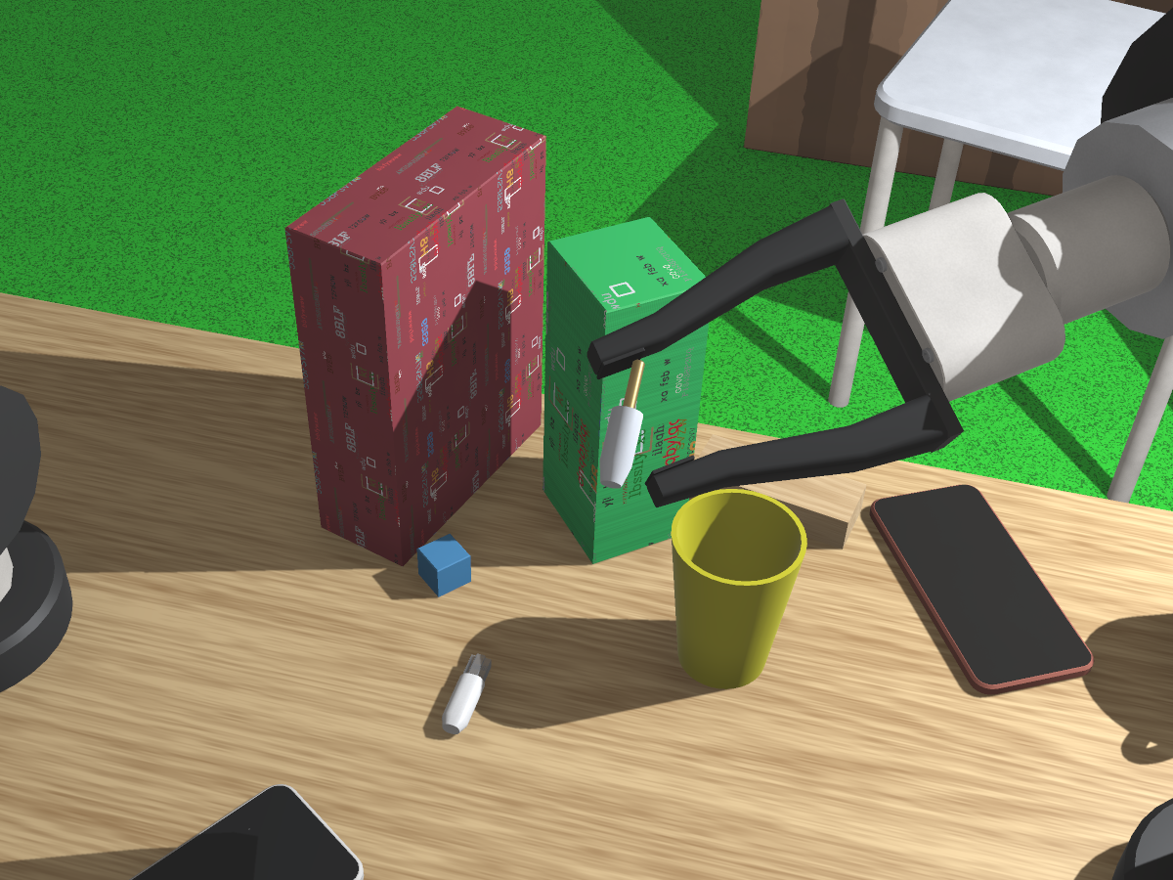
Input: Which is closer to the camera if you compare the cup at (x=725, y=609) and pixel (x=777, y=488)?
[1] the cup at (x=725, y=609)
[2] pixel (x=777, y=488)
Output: 1
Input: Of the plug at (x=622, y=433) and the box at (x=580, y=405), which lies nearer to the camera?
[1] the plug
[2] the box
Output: 1
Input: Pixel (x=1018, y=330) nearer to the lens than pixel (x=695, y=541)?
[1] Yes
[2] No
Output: 1
